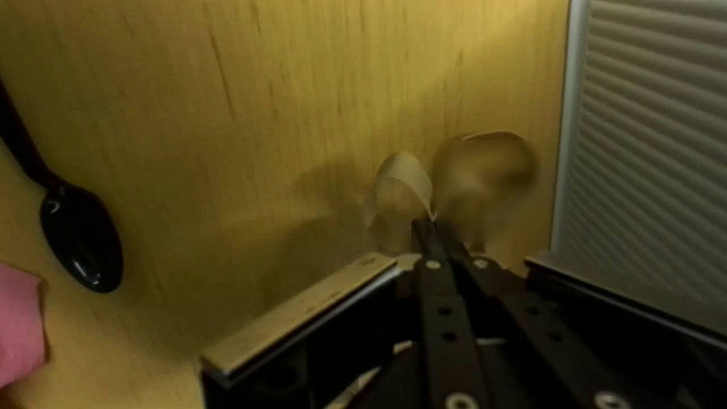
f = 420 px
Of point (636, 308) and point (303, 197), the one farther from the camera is point (303, 197).
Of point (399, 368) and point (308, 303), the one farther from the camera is point (308, 303).
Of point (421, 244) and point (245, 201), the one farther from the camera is point (245, 201).
